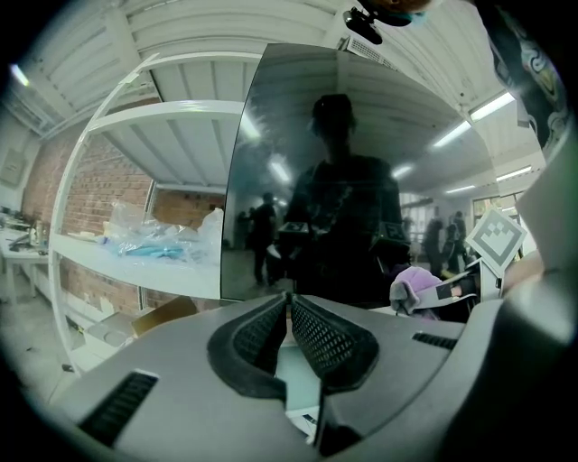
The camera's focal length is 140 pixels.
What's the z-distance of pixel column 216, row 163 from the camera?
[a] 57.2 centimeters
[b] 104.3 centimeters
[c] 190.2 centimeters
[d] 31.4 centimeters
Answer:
[a] 57.2 centimeters
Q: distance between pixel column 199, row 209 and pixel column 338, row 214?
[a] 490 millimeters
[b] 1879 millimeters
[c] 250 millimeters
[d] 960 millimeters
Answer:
[d] 960 millimeters
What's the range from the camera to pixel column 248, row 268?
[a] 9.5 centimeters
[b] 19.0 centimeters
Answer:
[b] 19.0 centimeters
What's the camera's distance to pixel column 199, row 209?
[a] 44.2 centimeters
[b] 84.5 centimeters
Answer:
[b] 84.5 centimeters
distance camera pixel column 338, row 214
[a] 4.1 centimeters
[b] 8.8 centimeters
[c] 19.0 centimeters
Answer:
[c] 19.0 centimeters
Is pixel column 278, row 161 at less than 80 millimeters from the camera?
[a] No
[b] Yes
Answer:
[a] No
